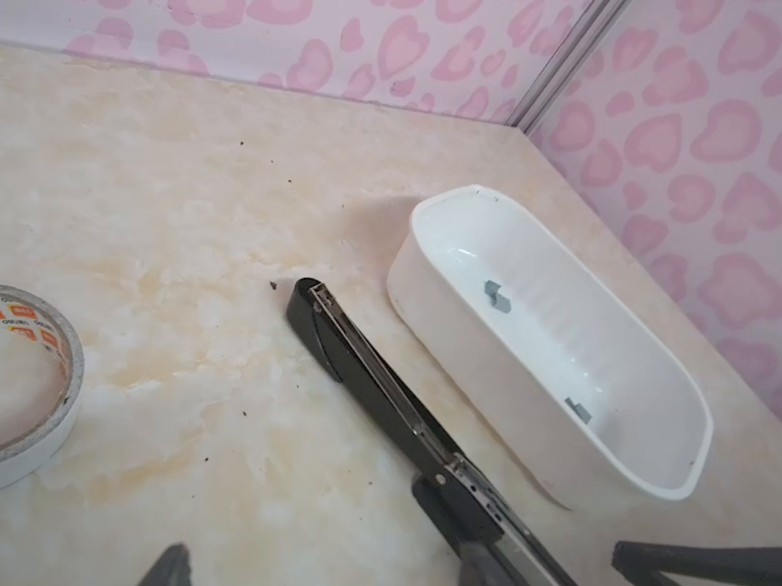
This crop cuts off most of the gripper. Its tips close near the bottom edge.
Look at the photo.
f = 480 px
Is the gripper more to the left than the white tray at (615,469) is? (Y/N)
Y.
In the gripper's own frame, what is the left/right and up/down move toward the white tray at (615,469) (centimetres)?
17.2 centimetres right, then 12.1 centimetres down.
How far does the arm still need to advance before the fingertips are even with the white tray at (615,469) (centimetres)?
14.4 centimetres.
